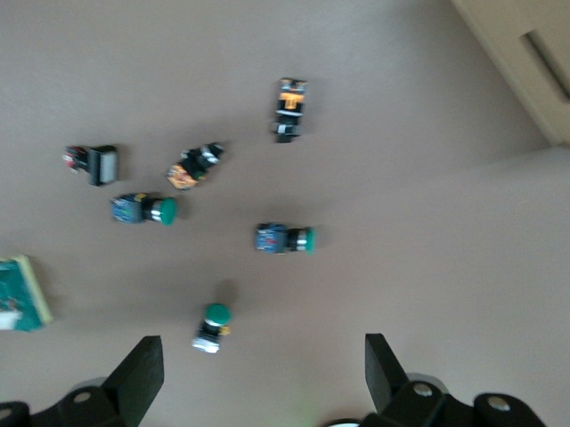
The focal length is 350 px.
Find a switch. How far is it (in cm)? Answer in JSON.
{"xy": [19, 305], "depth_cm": 51.8}
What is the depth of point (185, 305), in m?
0.549
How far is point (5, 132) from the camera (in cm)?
45.8
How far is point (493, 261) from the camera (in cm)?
50.2
